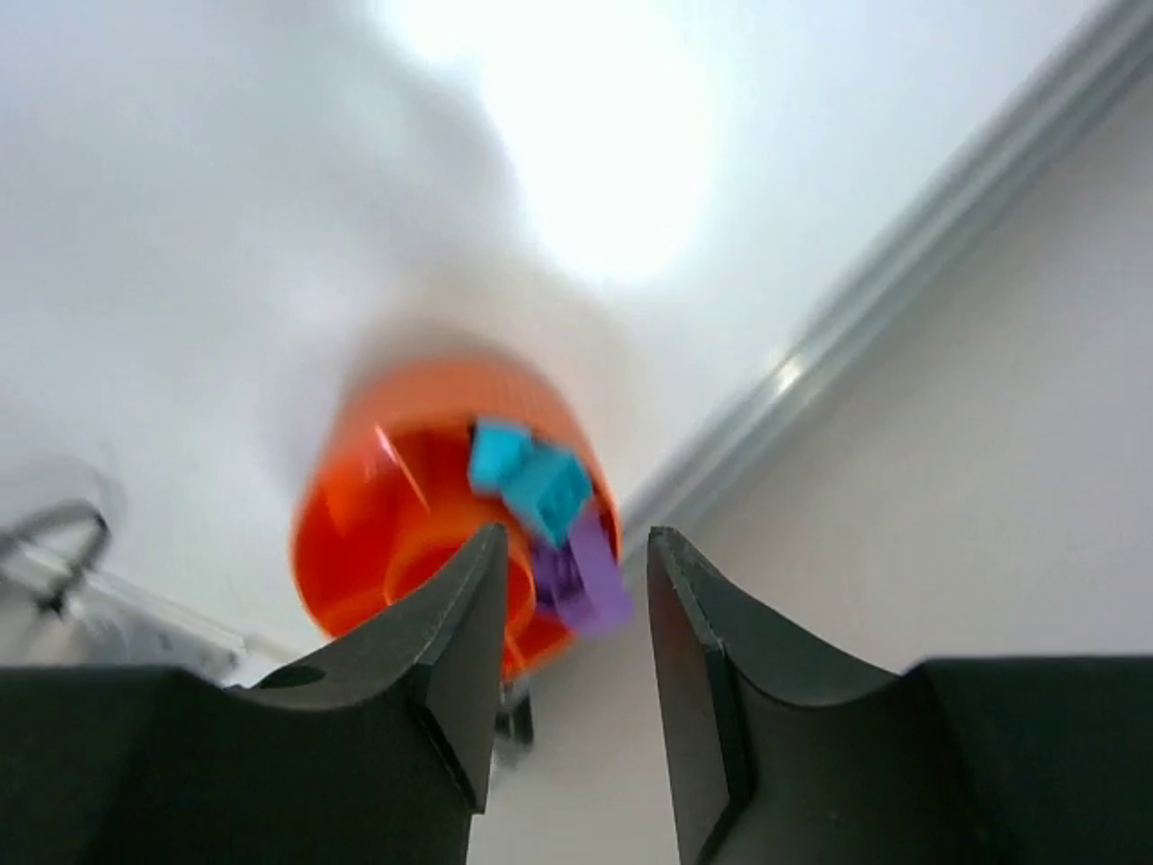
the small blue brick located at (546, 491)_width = 3.6 centimetres
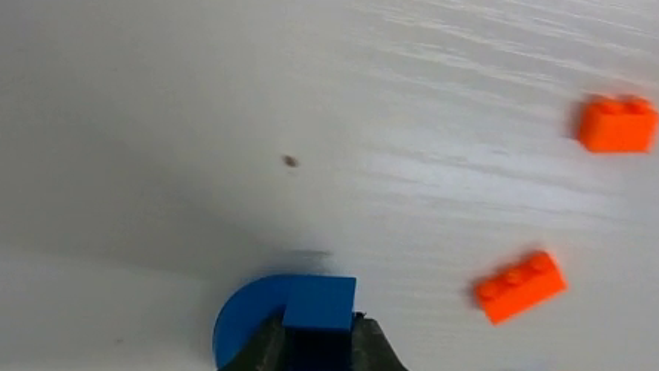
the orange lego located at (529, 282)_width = 1.3 centimetres
